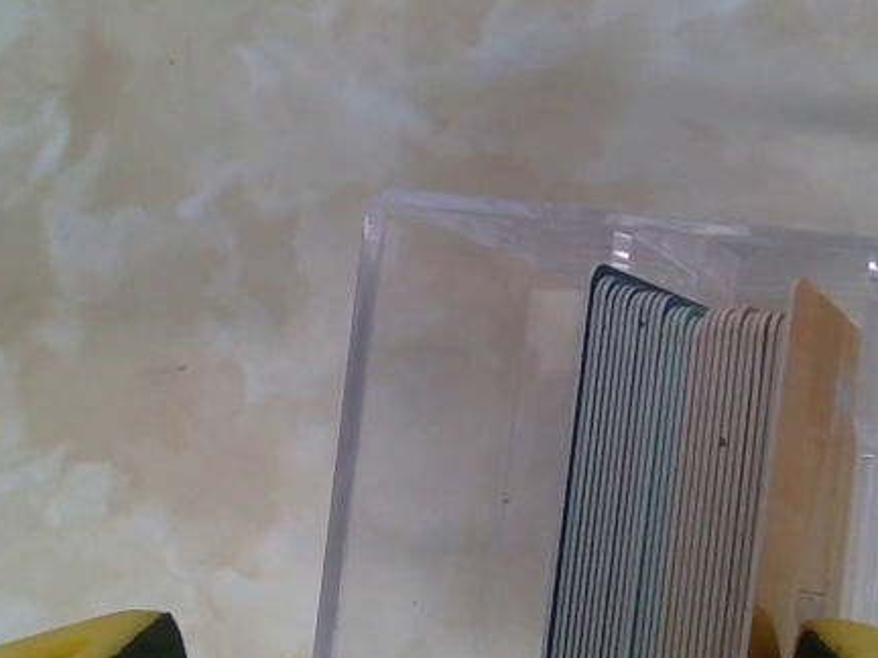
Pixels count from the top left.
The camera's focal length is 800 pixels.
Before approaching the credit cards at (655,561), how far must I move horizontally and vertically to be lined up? Right by 1.9 cm; up by 1.2 cm
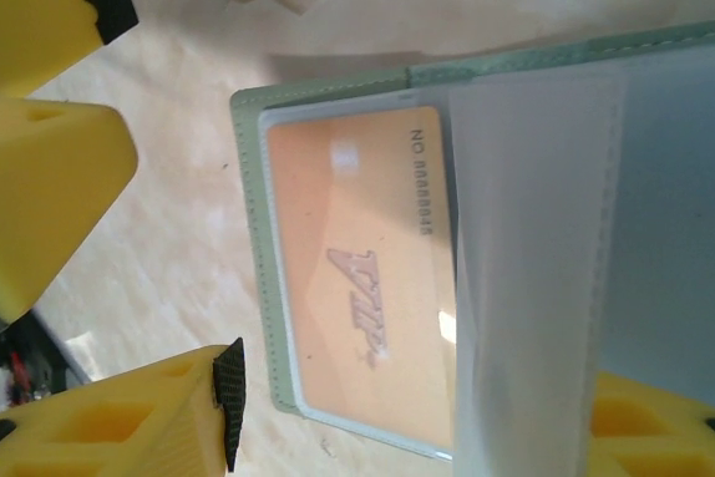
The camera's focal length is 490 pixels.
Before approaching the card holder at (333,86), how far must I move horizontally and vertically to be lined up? Left by 0.7 cm; up by 3.8 cm
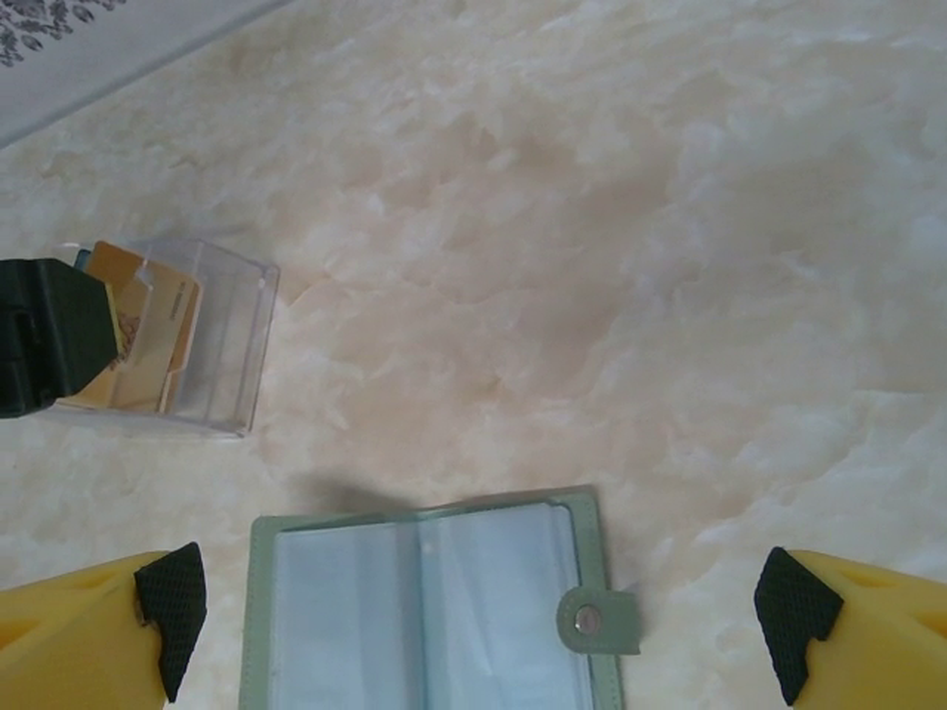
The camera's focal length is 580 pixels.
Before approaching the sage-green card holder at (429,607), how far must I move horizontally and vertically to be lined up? Left by 1.9 cm; down by 13.4 cm
